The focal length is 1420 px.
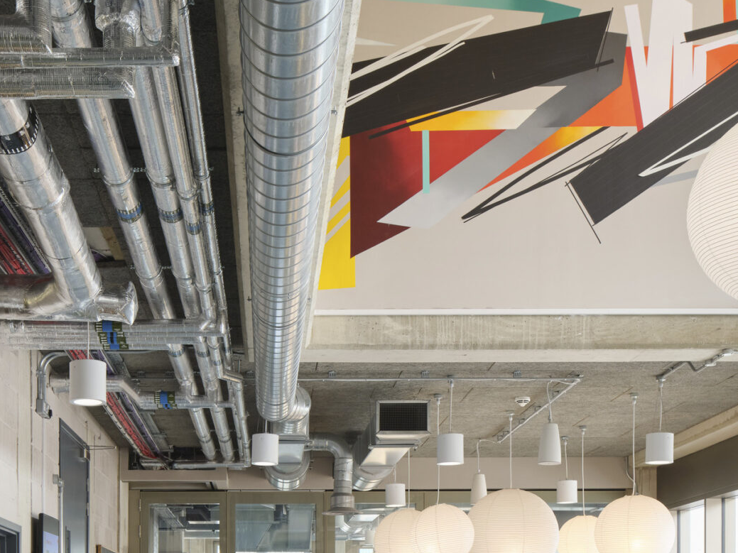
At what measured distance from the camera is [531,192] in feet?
26.9

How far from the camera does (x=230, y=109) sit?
5.53 metres

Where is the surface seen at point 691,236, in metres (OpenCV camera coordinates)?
(1.01, -0.12, 4.43)

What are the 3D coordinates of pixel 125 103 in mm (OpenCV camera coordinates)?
(-914, -647, 5382)

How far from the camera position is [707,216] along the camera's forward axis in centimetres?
435

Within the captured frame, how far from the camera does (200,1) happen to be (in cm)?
493

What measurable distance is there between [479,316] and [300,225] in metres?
3.07

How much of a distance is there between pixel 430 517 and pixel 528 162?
3034 millimetres

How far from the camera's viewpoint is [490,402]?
12251 mm

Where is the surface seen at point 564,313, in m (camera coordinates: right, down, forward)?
(1.13, 0.22, 8.17)

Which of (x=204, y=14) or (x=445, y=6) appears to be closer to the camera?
(x=204, y=14)

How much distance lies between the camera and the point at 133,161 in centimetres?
639

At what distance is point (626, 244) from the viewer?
323 inches

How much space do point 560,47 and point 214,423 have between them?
196 inches

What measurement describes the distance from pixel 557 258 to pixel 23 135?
416cm

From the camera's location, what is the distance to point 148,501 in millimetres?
15819

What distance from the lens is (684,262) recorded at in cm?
823

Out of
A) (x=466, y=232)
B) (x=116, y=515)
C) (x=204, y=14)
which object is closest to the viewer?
(x=204, y=14)

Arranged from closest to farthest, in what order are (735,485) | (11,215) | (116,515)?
(11,215) → (735,485) → (116,515)

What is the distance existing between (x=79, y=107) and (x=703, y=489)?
979 cm

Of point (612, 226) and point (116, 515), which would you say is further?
point (116, 515)

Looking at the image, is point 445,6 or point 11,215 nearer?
point 11,215

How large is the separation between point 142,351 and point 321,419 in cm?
536
